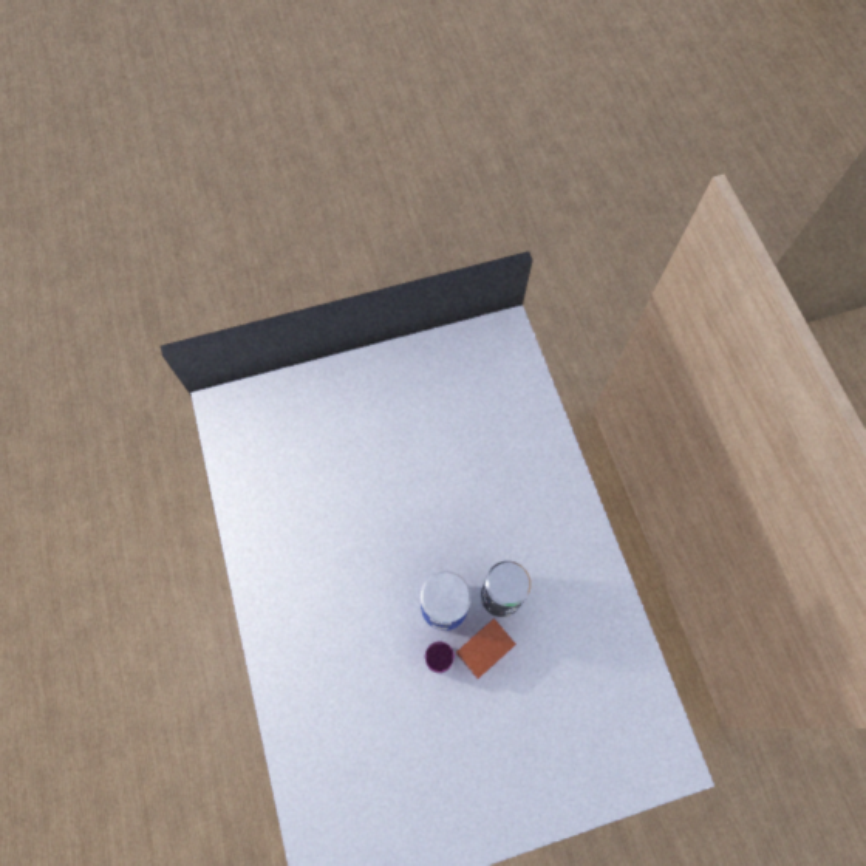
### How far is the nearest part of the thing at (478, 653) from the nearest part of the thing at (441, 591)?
1 inch

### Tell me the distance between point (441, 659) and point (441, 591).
5 inches

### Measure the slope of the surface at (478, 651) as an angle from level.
0 degrees

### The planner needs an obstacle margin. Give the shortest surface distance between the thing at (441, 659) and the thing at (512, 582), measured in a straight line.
3 inches

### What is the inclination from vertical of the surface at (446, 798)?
90 degrees

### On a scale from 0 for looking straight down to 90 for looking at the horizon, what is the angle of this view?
21 degrees

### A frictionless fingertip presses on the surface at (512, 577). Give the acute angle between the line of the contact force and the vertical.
0 degrees

